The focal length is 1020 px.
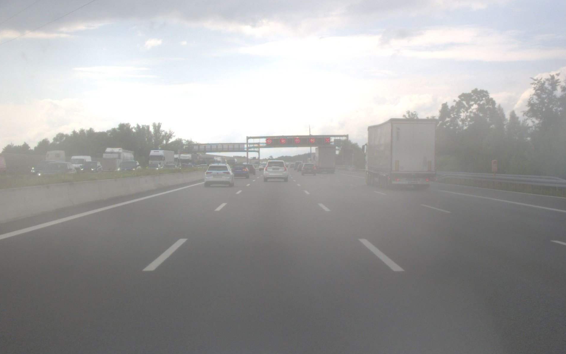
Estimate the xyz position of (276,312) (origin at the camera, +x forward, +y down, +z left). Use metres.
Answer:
(10.33, 1.36, 0.07)

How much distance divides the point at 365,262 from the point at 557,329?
6.36 metres

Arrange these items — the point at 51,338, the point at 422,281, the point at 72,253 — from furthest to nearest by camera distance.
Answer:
the point at 72,253
the point at 422,281
the point at 51,338

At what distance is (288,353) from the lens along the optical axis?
806cm

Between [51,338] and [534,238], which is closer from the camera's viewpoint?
[51,338]

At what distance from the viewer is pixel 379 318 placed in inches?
391

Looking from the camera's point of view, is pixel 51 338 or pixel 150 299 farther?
pixel 150 299

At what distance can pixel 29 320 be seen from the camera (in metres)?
9.78

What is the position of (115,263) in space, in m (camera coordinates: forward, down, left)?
(15.17, 1.28, 2.49)

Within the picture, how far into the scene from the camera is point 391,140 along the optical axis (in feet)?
183

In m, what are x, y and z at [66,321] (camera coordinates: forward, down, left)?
(9.70, 1.36, 2.05)

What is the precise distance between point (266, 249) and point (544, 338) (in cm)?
929

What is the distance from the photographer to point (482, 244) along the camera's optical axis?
19.0 metres

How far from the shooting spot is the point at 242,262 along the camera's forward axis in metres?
15.3

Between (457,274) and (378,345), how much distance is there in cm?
562

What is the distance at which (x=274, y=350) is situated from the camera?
820 cm

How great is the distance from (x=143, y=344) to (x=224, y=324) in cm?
126

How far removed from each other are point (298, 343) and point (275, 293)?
10.5ft

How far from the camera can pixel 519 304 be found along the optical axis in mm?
10897

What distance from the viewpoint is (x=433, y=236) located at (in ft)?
69.2

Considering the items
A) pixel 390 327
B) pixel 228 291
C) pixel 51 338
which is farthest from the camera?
pixel 228 291

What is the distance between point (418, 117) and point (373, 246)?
38.1m

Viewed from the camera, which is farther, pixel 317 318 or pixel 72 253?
pixel 72 253
